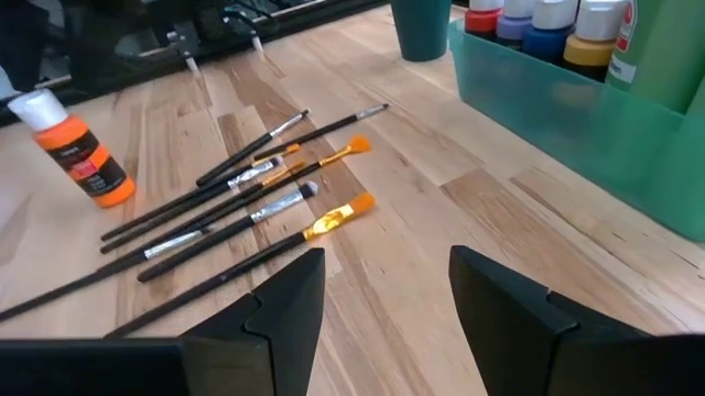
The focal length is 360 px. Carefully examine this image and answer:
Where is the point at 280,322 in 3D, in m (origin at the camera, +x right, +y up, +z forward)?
(-0.014, -0.022, 0.063)

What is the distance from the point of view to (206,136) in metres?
0.378

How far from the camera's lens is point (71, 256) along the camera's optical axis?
26.9 cm

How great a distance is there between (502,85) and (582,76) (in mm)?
73

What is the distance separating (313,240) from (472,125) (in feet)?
0.564

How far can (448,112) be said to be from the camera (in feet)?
1.084

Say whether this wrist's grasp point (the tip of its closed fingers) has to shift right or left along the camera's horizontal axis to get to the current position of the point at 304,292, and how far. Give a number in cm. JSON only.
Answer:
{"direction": "left", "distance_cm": 2.3}

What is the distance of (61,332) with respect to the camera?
0.217m

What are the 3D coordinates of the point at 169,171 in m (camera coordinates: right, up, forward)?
(-0.182, 0.026, 0.339)

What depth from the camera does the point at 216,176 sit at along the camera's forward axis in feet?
1.035

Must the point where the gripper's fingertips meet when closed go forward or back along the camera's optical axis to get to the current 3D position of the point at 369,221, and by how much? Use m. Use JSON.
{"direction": "forward", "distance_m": 0.134}

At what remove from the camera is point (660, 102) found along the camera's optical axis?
18.4 centimetres

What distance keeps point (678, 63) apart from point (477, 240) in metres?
0.131

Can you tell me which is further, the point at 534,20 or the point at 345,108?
the point at 345,108

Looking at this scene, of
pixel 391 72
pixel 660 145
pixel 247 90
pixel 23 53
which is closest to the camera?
pixel 660 145

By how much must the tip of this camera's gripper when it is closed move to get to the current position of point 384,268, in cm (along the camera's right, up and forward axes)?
(0.5, -2.3, 10.3)

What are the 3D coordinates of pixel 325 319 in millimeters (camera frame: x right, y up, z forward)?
(-19, -66, 193)

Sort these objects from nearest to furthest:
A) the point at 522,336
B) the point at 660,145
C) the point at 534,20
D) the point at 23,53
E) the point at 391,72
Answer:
1. the point at 522,336
2. the point at 660,145
3. the point at 534,20
4. the point at 23,53
5. the point at 391,72

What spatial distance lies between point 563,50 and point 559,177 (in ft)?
0.282

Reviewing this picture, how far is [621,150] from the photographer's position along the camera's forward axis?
20.3 cm

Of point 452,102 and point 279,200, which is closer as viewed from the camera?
point 279,200

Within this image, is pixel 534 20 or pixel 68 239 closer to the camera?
pixel 534 20

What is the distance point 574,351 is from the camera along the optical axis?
0.054 meters

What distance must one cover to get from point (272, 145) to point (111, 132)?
0.239m

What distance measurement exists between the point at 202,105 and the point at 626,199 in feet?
1.458

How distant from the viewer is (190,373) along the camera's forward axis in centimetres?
3.6

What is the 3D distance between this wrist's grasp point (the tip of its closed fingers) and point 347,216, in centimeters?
13.7
